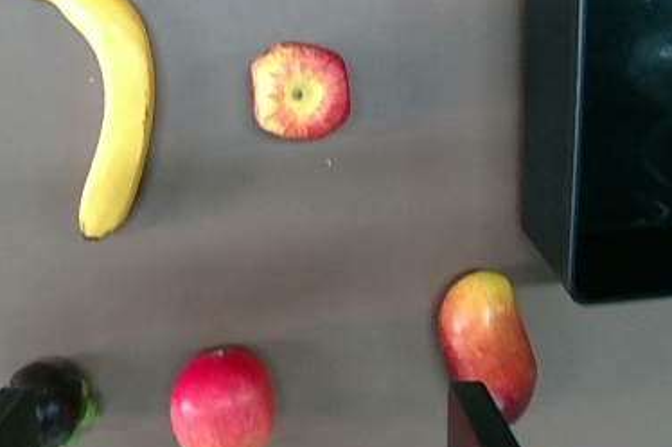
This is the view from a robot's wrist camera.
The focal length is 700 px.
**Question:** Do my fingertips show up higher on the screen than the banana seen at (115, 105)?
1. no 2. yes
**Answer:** 1

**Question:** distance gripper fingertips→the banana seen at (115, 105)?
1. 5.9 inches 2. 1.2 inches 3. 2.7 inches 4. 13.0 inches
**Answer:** 4

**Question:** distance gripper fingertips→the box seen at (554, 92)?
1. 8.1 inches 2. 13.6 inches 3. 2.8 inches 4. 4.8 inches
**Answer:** 2

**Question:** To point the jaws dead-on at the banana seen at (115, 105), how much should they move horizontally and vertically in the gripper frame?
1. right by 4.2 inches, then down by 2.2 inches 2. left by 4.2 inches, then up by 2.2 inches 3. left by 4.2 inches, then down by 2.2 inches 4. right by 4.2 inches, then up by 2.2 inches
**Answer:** 2

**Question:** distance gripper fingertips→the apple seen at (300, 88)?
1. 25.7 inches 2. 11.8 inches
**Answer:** 2

